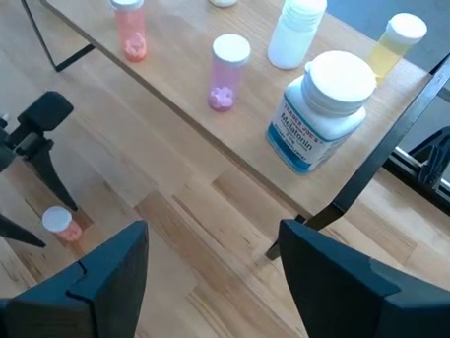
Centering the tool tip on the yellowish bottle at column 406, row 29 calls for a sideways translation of 151 mm to the right.
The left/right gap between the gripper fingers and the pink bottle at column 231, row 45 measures 20 mm to the right.
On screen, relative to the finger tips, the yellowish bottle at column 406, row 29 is higher.
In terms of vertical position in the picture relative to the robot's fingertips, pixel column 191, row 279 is further down.
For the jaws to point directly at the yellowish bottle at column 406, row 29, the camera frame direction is up.
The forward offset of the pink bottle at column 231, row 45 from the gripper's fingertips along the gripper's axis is 146 mm.
